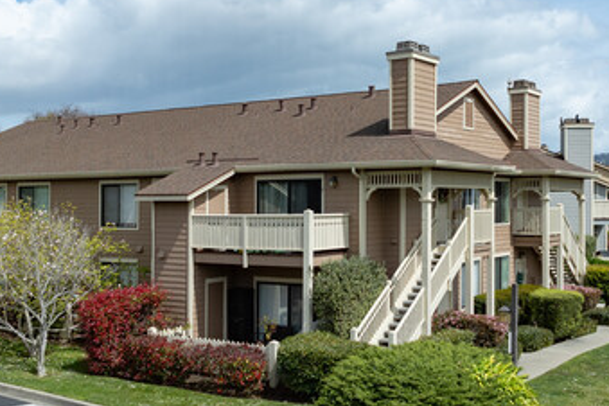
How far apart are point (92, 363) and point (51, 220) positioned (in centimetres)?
477

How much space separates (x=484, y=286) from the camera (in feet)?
83.4

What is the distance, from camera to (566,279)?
1176 inches

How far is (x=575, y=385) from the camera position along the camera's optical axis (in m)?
17.9

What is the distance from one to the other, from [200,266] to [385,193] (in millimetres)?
5574

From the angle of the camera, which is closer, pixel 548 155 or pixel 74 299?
pixel 74 299

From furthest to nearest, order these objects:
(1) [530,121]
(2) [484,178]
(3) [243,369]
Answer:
(1) [530,121], (2) [484,178], (3) [243,369]

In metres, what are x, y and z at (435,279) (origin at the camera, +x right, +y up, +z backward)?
(3.50, -2.03, -20.81)

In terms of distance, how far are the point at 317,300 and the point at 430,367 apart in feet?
29.7

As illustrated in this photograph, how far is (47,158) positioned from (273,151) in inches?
378

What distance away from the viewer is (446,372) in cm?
1068

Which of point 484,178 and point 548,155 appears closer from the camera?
point 484,178

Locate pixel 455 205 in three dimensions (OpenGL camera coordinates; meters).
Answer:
(4.74, -0.09, -24.57)

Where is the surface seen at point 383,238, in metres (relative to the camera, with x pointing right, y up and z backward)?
(2.23, -0.99, -22.09)

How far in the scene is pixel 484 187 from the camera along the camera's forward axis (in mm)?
23385

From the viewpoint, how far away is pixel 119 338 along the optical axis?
18837 mm

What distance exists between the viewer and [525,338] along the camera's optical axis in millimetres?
21791

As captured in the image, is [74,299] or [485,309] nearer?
[74,299]

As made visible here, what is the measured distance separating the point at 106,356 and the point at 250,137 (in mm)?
9134

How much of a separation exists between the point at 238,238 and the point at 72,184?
8544 millimetres

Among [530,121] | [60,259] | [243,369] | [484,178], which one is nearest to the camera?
[243,369]

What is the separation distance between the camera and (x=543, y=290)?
80.2ft

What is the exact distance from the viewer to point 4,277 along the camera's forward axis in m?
18.6
